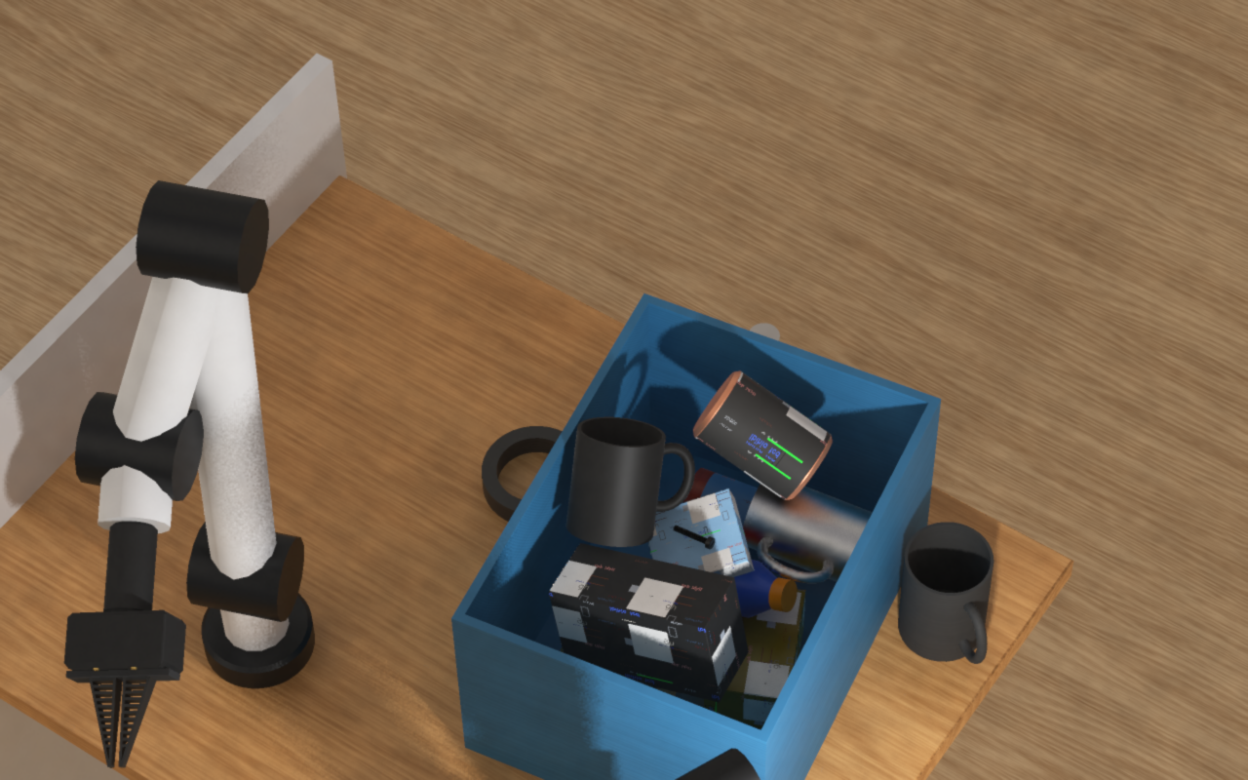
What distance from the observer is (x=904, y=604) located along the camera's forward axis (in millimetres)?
2982

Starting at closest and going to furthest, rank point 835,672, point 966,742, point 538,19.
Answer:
point 835,672
point 966,742
point 538,19

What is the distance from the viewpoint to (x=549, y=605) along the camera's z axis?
9.946 ft

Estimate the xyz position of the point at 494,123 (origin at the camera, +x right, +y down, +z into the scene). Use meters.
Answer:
(-0.188, -0.388, 4.641)

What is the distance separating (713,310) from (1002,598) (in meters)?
1.43

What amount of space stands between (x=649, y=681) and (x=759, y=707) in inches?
4.58

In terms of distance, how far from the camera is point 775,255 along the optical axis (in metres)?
4.48

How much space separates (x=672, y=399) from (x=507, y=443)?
17.3cm

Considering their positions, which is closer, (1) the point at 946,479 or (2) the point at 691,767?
(2) the point at 691,767

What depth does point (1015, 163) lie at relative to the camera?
15.028ft

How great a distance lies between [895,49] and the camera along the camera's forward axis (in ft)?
15.48

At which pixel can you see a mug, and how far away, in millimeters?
(946, 593), 2921 millimeters

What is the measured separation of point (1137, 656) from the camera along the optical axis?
13.373ft

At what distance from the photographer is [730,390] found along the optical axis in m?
2.90

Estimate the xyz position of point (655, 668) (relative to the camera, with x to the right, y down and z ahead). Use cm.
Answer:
(2.8, 25.0, 286.0)

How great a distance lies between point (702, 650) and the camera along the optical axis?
281.2cm

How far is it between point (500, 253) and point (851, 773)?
169.1 cm

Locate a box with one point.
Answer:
[650,620]

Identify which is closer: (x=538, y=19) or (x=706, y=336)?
(x=706, y=336)
